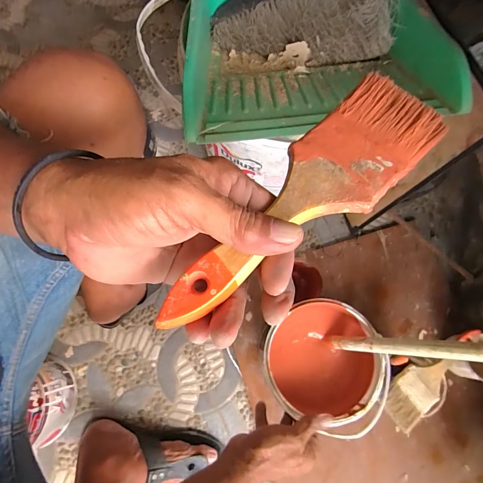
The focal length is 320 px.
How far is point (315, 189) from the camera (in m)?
0.179
